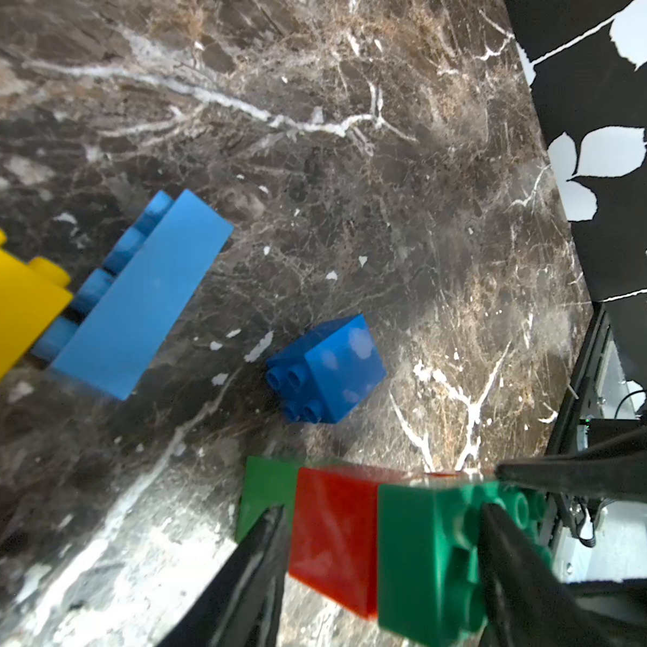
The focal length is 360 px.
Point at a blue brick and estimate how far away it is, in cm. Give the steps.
Pixel: (329, 369)
Opposite edges: (282, 397), (376, 348)
Size in pixels = sqrt((376 - 282)^2 + (397 - 348)^2) = 106 px
Real size: about 4.8 cm
Distance from the camera = focal length * real size / size in pixels = 360 * 4.8 / 106 = 16.3 cm
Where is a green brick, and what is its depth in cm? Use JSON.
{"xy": [429, 589], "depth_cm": 8.6}
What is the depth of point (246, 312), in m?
0.166
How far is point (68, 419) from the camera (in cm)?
11.6
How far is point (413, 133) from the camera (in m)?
0.290
